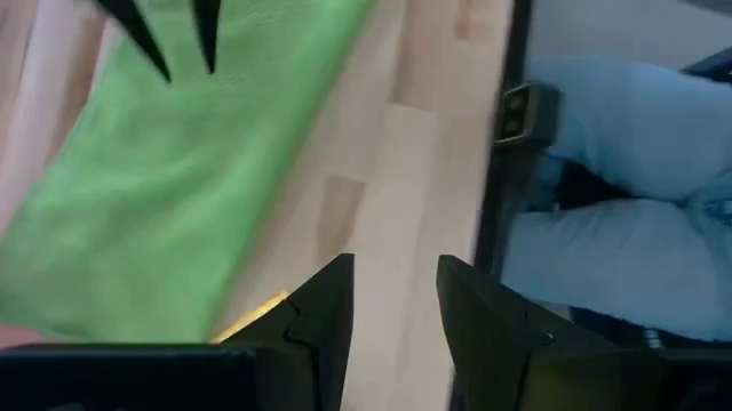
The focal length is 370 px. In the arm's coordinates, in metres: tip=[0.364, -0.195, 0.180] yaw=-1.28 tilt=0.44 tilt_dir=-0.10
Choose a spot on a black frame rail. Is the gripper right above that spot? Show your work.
Black frame rail: at (502, 171)
Where the gripper would land: (339, 246)
Gap right in the image ≈ 0.142 m
Gap up in the image ≈ 0.064 m
Image right, in the arm's axes = (cos(yaw), sin(yaw)) = (cos(-1.28), sin(-1.28)) = (0.287, -0.958)
Image up, in the arm's axes = (-sin(yaw), cos(yaw)) = (0.958, 0.287)
Move = gap right * image right + gap up * image up = 0.142 * (0.287, -0.958) + 0.064 * (0.958, 0.287) = (0.102, -0.118) m
Target = tip + move = (0.364, -0.195) + (0.102, -0.118) = (0.466, -0.313) m
Distance to move = sqrt(0.102^2 + (-0.118)^2) = 0.156 m
Lined up (within 0.02 m)? 0.156 >= 0.02, so no
